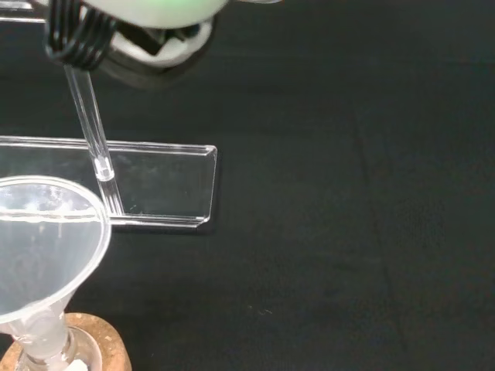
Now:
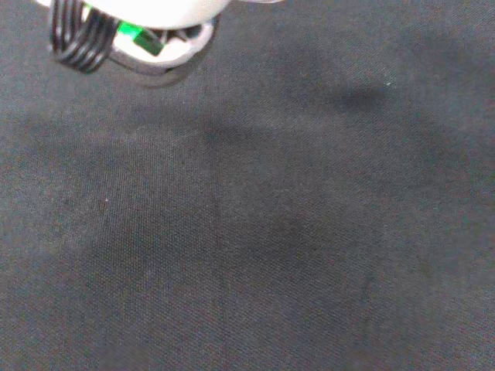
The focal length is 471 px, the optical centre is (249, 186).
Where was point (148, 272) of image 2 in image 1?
[370, 309]
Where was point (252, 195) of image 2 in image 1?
[410, 284]
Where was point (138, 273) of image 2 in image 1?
[366, 309]
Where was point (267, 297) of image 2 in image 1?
[422, 326]
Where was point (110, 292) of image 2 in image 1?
[356, 315]
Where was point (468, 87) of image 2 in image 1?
out of view
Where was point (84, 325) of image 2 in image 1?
[347, 326]
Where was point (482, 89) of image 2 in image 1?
out of view
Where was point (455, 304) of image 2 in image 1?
out of view
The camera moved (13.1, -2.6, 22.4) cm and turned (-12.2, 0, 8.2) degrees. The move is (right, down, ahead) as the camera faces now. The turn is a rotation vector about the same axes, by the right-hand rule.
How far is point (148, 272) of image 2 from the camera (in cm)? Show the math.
Match in image 1: (370, 309)
Lens distortion: small
With the camera's turn undone = (370, 309) rotated by (12.2, 0, -8.2) degrees = (375, 189)
Shift in x = 375 - 148 = 227 px
Pixels from centre = 375 - 249 = 126 px
Depth = (focal length × move right - pixels from centre × move ahead) / shift = (471 × 13.1 - 126 × 22.4) / 227 = (6170.1 - 2822.4) / 227 = 3347.7 / 227 = 14.7 cm
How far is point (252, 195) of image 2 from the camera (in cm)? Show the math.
Match in image 1: (410, 284)
Lens distortion: small
With the camera's turn undone = (410, 284) rotated by (12.2, 0, -8.2) degrees = (412, 159)
Shift in x = 412 - 252 = 160 px
Pixels from centre = 412 - 249 = 163 px
Depth = (focal length × move right - pixels from centre × move ahead) / shift = (471 × 13.1 - 163 × 22.4) / 160 = (6170.1 - 3651.2) / 160 = 2518.9 / 160 = 15.7 cm
